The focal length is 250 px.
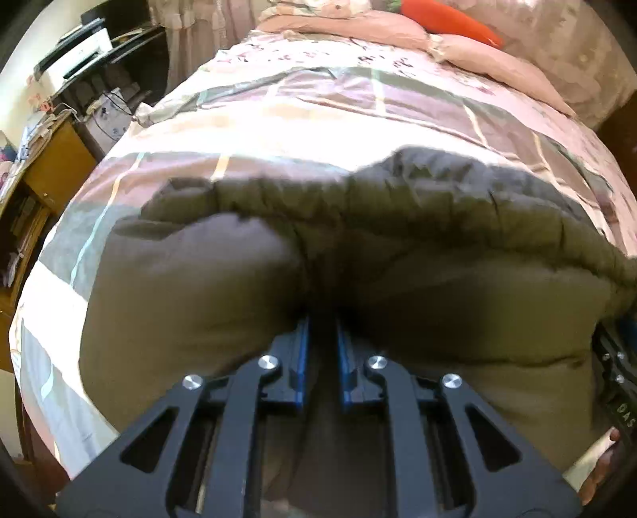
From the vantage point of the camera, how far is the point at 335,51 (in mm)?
530

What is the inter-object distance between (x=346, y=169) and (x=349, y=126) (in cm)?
9.9

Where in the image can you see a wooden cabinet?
(52, 159)

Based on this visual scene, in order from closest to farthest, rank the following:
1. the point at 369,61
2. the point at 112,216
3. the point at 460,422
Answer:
the point at 460,422, the point at 112,216, the point at 369,61

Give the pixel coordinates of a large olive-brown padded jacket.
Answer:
(437,247)

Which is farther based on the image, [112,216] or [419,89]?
[419,89]

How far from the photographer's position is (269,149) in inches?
11.99

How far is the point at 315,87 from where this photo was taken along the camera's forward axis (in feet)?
1.287

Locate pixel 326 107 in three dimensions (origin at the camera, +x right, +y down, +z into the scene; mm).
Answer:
(13, -244, 353)

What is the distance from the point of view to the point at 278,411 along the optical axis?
63mm

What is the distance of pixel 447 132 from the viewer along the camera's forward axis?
0.347 meters

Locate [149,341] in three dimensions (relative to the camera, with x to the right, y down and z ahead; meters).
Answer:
(-0.081, 0.041, 0.091)

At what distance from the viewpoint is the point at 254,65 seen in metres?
0.487

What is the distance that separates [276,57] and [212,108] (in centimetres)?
31.0

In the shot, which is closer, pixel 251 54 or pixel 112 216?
pixel 112 216

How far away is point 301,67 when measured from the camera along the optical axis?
0.452 meters

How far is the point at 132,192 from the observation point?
0.289 meters

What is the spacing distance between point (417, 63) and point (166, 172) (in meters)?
0.728

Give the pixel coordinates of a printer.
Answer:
(76, 52)

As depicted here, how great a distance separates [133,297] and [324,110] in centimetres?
37.2
